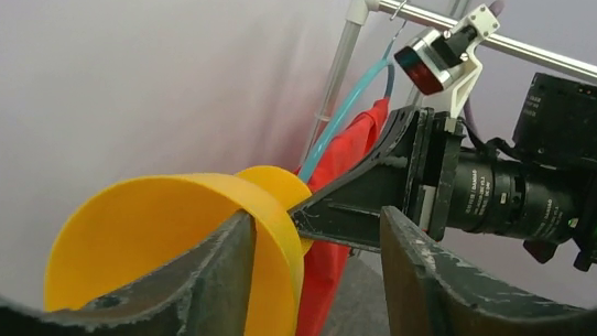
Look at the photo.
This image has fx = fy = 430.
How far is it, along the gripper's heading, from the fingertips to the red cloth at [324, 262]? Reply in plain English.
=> To be level with the red cloth, the gripper must still advance 12.9 cm.
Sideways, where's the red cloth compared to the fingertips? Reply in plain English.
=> The TCP must translate sideways to align with the red cloth, by 0.5 cm right.
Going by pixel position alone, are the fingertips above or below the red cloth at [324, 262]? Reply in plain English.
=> In the camera image, the fingertips are above the red cloth at [324, 262].
